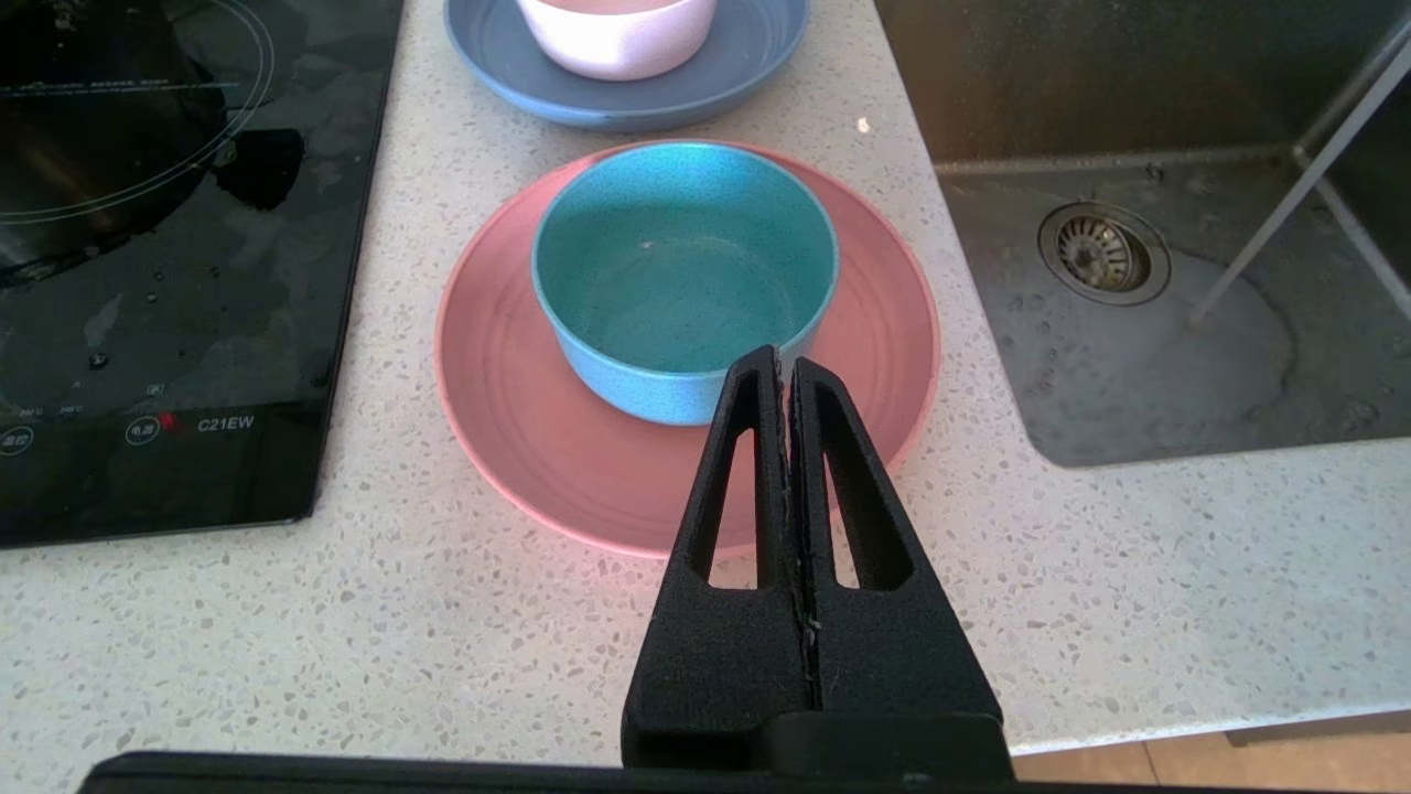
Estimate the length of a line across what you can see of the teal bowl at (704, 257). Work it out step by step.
Physical size ≈ 11.6 cm
Opposite edges: (563, 352), (807, 189)
Size in the image = √((807 - 563)² + (352 - 189)²) = 293 px
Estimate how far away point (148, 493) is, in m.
0.278
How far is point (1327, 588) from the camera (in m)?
0.284
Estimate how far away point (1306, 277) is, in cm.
63.6
